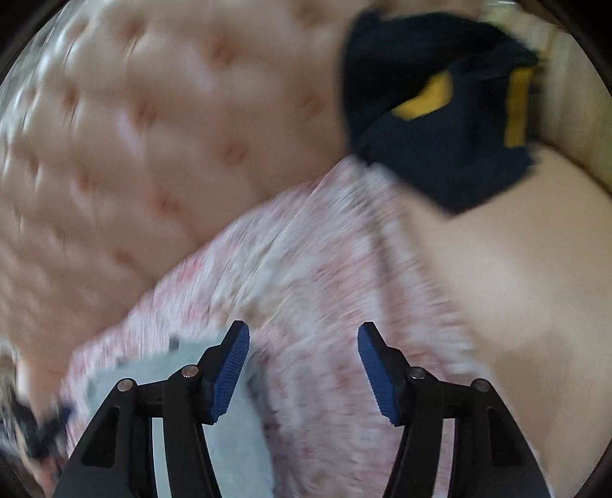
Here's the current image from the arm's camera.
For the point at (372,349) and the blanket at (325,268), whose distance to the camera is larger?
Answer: The blanket at (325,268)
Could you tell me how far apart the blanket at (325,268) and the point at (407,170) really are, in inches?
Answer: Approx. 5.5in
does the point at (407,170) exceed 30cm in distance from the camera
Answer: Nope
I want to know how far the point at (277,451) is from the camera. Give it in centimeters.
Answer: Approx. 14.0cm
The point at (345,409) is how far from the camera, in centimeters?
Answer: Approx. 14.3cm
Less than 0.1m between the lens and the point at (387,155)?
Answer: Nope
